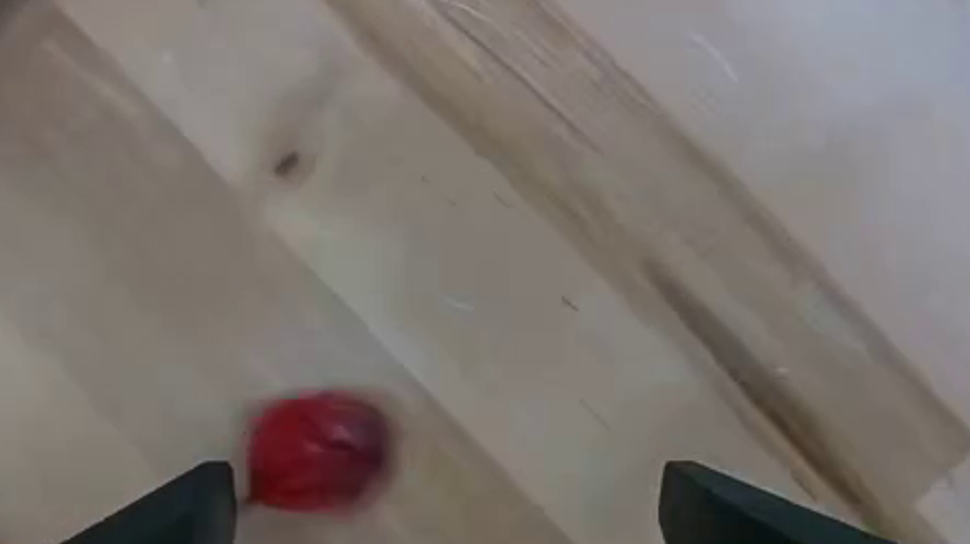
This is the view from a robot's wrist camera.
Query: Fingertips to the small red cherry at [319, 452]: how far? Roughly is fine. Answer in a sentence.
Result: Distance is 26 mm.
